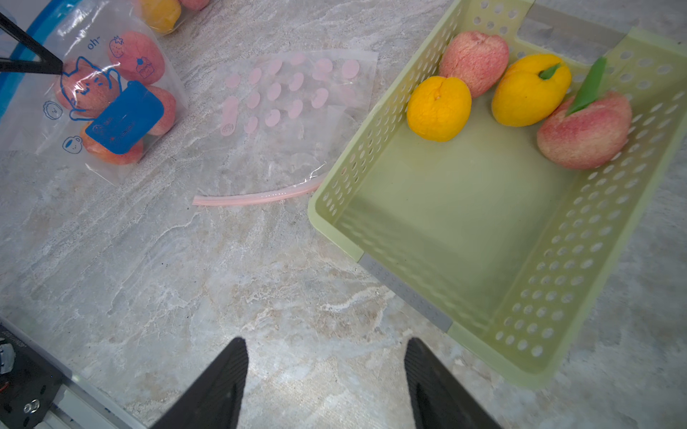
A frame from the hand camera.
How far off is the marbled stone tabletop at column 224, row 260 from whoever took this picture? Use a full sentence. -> In camera coordinates, the marbled stone tabletop at column 224, row 260 has a depth of 12.2 in.
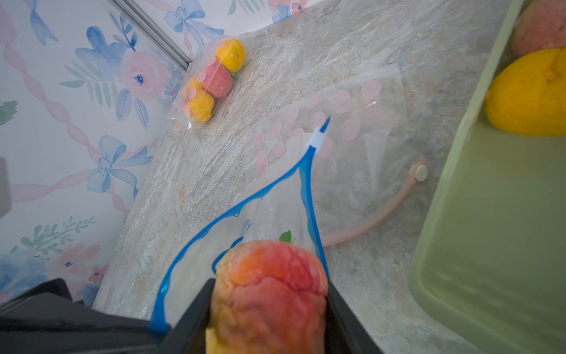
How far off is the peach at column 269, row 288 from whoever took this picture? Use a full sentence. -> In camera coordinates, the peach at column 269, row 288 has a depth of 2.7 in.
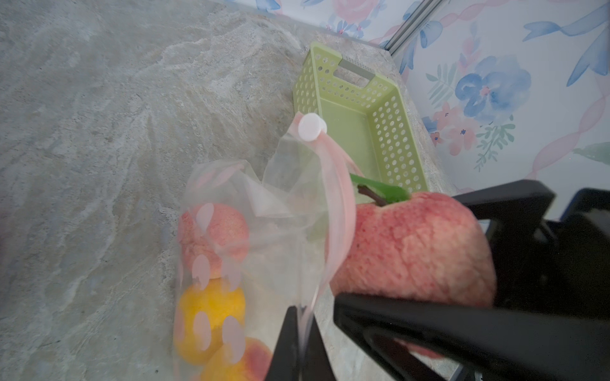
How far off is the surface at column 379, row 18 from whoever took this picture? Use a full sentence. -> In camera coordinates, the surface at column 379, row 18 has a depth of 23.3 in.
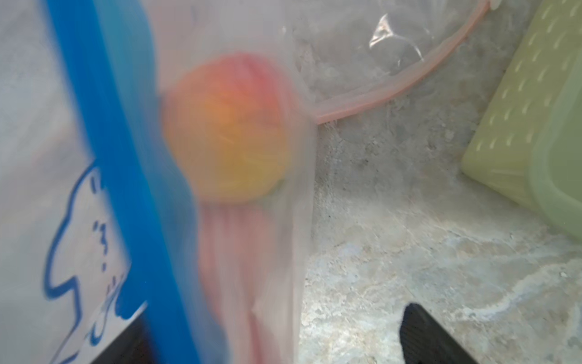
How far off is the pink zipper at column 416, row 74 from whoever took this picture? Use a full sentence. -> In camera coordinates, the pink zipper at column 416, row 74 has a depth of 7.5 in.
